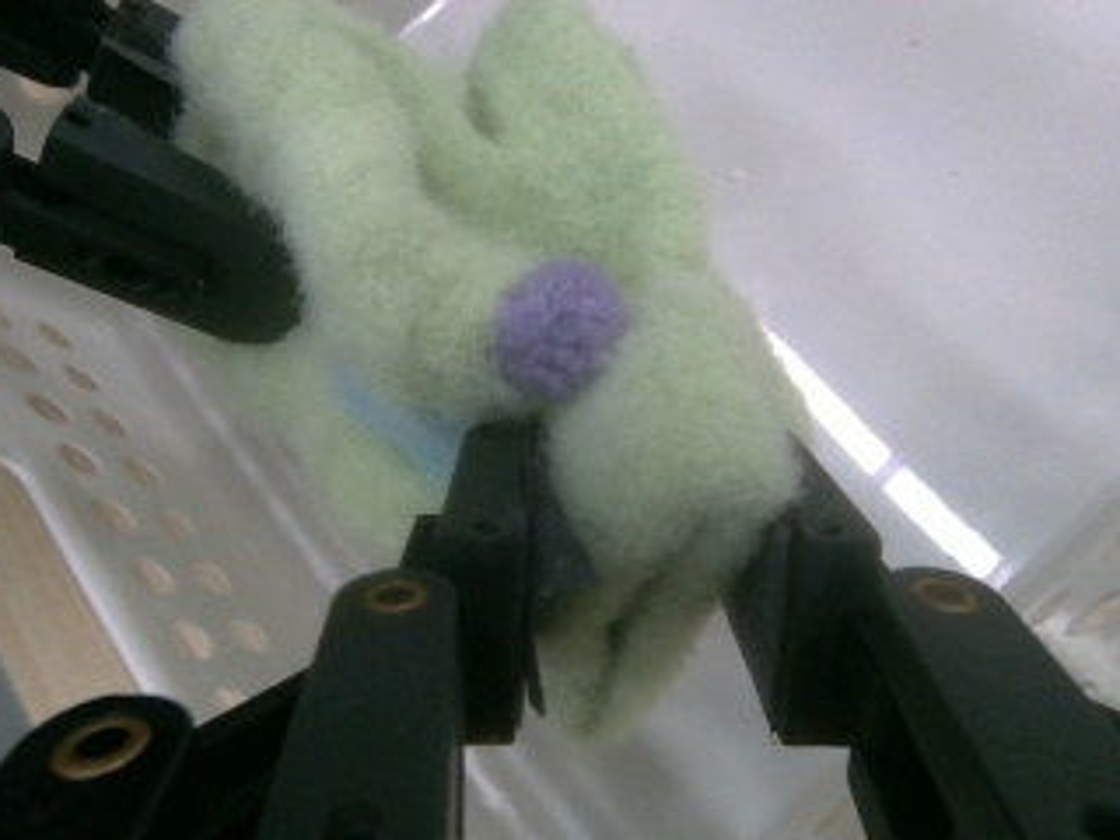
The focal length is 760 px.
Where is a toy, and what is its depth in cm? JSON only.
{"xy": [512, 299], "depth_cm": 8.5}
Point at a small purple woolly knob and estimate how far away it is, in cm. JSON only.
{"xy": [561, 327], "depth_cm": 8.5}
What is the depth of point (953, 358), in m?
0.15
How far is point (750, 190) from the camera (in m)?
0.17
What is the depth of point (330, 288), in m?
0.09
